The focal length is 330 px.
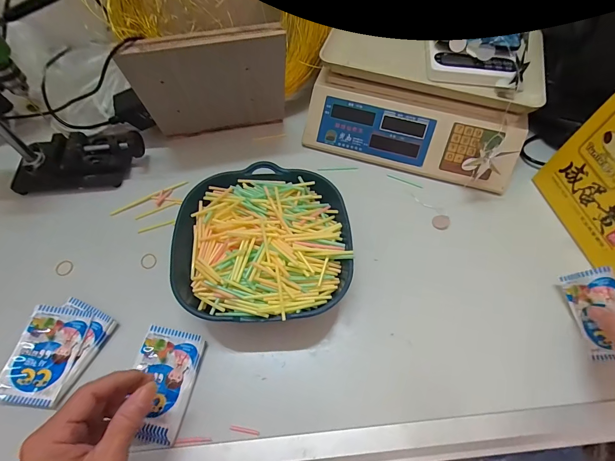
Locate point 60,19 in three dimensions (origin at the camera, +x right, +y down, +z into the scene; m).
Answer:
(-0.530, -0.454, 0.699)

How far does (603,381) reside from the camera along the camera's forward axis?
0.385m

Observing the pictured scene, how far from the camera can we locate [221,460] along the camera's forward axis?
0.343 meters

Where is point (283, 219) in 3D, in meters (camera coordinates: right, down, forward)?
(-0.029, -0.013, 0.388)

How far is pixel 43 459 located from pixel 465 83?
63.7 cm

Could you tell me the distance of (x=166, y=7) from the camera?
52.6cm

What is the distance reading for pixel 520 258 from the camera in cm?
45.2

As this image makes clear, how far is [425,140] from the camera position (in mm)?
512

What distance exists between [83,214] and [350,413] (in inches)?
17.92

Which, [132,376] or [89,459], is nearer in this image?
[89,459]

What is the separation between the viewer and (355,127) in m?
0.530

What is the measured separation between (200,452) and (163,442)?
40 millimetres

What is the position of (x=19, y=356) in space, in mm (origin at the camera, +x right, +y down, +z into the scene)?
(-328, 143, 370)

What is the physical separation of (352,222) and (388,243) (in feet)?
0.195

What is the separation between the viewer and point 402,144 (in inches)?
20.47

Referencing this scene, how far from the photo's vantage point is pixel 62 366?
14.71 inches

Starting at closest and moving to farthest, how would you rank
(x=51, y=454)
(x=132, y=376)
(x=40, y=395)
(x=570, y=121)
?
(x=51, y=454) → (x=132, y=376) → (x=40, y=395) → (x=570, y=121)

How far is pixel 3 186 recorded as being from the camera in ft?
1.587

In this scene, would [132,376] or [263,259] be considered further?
[263,259]

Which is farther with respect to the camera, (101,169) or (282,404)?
(101,169)

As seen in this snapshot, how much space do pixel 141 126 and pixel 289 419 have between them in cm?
50.0

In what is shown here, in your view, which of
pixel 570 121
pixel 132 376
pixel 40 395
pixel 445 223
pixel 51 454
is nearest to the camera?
pixel 51 454

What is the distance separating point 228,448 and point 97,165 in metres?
0.433
